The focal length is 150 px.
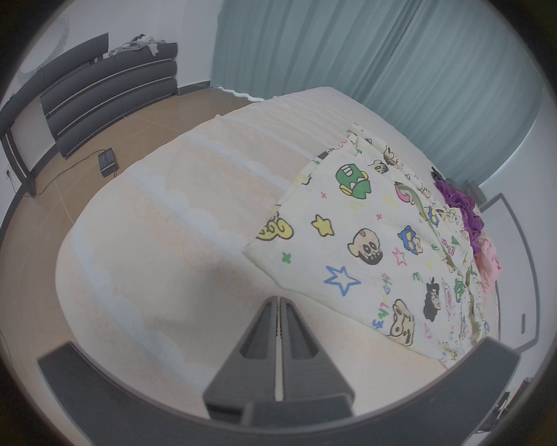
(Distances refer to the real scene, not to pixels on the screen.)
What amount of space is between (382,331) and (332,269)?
7.0 cm

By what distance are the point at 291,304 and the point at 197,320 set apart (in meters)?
0.054

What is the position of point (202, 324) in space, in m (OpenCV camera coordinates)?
(-0.042, 0.056, 0.068)

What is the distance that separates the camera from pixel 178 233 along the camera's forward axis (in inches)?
3.56

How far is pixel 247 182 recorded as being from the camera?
5.15 inches

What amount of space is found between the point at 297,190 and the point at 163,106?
1647 millimetres

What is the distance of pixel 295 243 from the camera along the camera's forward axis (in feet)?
0.347

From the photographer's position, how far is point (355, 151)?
23.5 cm

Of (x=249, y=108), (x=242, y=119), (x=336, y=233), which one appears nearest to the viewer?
(x=336, y=233)

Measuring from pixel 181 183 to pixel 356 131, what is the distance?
36.1 centimetres

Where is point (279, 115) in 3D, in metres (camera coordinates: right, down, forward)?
(0.003, -0.198, 0.242)

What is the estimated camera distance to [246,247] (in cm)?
10.0

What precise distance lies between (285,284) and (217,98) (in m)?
1.823

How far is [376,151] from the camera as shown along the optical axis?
0.242m

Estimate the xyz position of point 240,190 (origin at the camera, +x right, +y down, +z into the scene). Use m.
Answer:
(-0.031, -0.028, 0.124)

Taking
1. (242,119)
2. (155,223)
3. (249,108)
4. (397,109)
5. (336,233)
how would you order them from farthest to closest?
(397,109)
(249,108)
(242,119)
(336,233)
(155,223)

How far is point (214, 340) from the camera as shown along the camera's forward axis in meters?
0.065

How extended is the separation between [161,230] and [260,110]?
0.863 feet

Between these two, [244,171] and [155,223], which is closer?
[155,223]

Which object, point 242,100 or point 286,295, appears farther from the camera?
point 242,100

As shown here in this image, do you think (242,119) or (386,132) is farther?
(386,132)

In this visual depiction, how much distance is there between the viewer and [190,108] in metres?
0.970

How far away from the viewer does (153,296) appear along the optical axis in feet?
0.217
